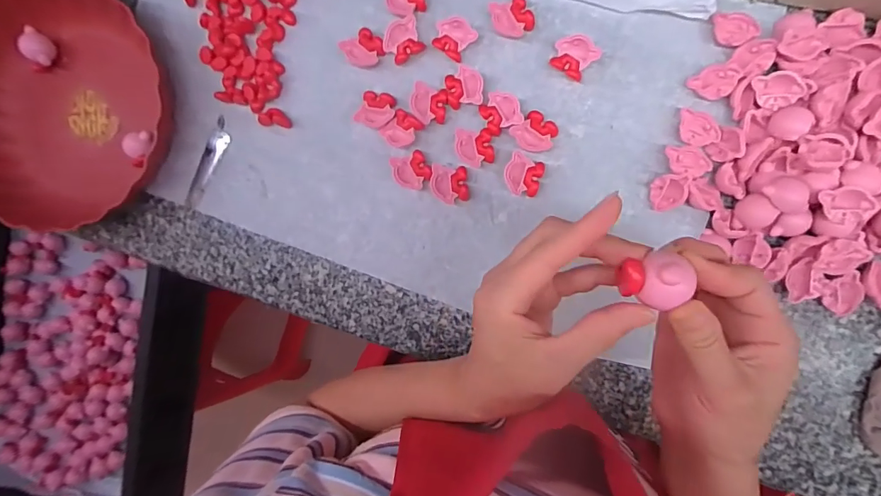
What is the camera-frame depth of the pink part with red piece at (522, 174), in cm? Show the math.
Edges: (531, 159), (514, 194)
Actual size parallel to the image plane ≈ 3.5 cm
Size in the image = √((531 - 514)² + (194 - 159)²) = 39 px
Focal length ≈ 430 px
Distance = focal length · actual size / size in the image = 430 · 3.5 / 39 = 38.6 cm
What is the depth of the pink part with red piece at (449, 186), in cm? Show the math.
Edges: (429, 185), (467, 185)
Actual size parallel to the image plane ≈ 3.6 cm
Size in the image = 467 - 429 = 38 px
Distance = focal length · actual size / size in the image = 430 · 3.6 / 38 = 40.7 cm
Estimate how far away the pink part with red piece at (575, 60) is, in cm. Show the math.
Edges: (588, 37), (559, 71)
Actual size parallel to the image plane ≈ 3.9 cm
Size in the image = √((588 - 559)² + (71 - 37)²) = 45 px
Distance = focal length · actual size / size in the image = 430 · 3.9 / 45 = 37.3 cm
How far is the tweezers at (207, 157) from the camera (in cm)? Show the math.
Edges: (224, 120), (185, 205)
Actual size parallel to the image plane ≈ 9.7 cm
Size in the image = √((224 - 185)² + (205 - 120)²) = 94 px
Distance = focal length · actual size / size in the image = 430 · 9.7 / 94 = 44.4 cm
